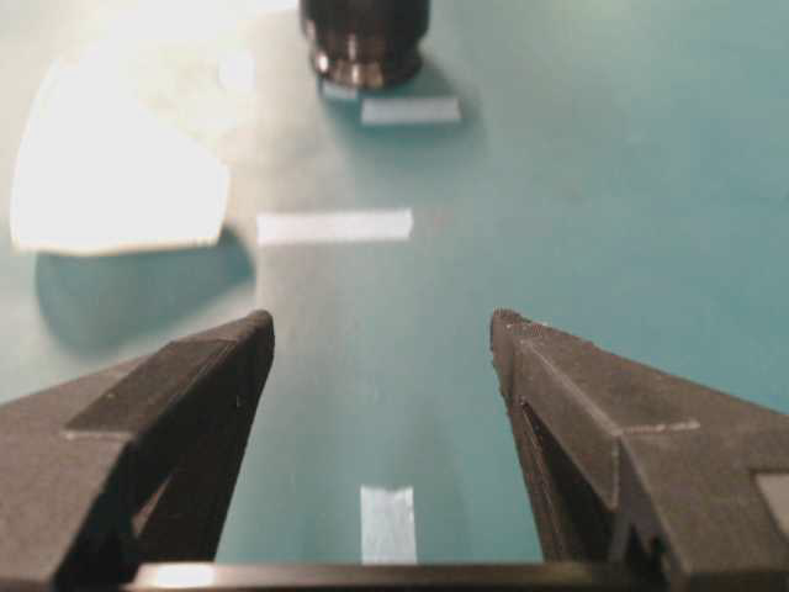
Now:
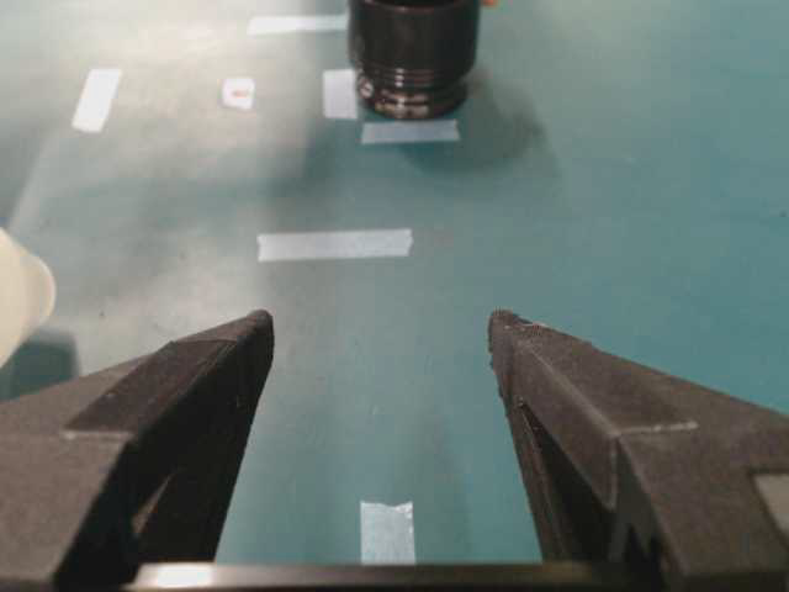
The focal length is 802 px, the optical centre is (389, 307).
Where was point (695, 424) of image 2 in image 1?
on the gripper
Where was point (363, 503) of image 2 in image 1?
[362, 491]
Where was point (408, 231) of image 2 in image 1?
[408, 213]
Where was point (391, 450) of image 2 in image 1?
[391, 440]
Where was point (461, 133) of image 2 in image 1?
[461, 113]
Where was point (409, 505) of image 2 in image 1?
[410, 491]
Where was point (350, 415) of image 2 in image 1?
[350, 403]
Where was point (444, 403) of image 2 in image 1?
[444, 393]
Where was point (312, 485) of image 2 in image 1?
[311, 474]
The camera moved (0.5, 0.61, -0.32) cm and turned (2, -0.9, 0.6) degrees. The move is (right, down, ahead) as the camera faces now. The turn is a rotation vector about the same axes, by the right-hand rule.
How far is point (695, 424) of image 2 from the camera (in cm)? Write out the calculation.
Match in image 1: it moves with the camera, so can't triangulate
Estimated depth: about 9.2 cm
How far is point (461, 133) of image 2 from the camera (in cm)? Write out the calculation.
Match in image 1: (461, 113)
Lens distortion: small
With the camera's turn undone = (461, 113) rotated by (-2, 0.9, -0.6) degrees = (471, 141)
Disparity in x = 471 - 461 = 10 px
Pixels from centre = 471 - 389 = 82 px
Depth = (focal length * move right - pixels from centre * move ahead) / disparity = (802 * 0.5 - 82 * (-0.32)) / 10 = (401 - (-26.24)) / 10 = 427.24 / 10 = 42.7 cm
